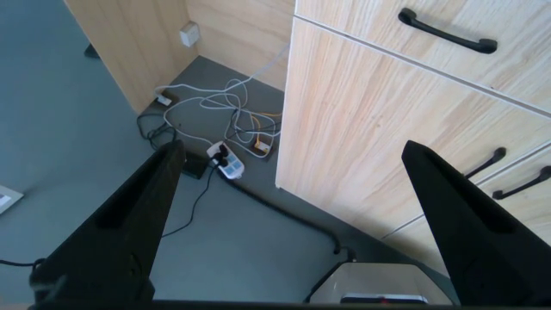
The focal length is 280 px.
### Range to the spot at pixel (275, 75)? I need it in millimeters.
1204mm.

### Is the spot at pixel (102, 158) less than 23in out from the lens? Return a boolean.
False

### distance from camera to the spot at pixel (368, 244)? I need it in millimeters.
1003mm.

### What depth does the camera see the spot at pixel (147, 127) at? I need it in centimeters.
116.2cm.

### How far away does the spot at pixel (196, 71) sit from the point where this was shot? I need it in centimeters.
129.4cm.

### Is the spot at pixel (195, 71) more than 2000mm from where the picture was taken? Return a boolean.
False

